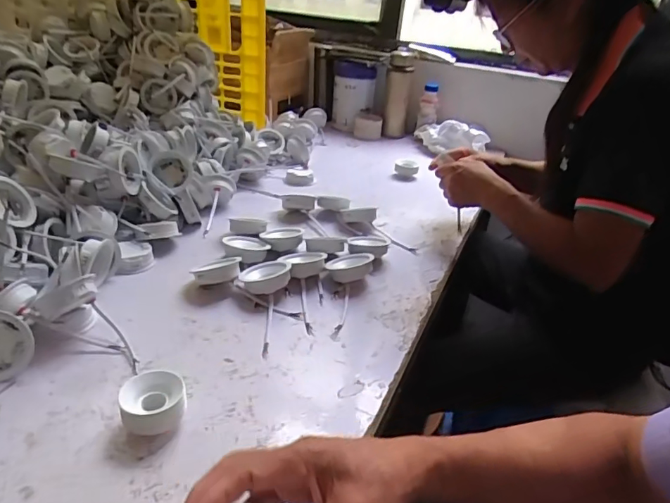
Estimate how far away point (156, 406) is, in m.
0.439
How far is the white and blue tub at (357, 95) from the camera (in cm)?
152.6
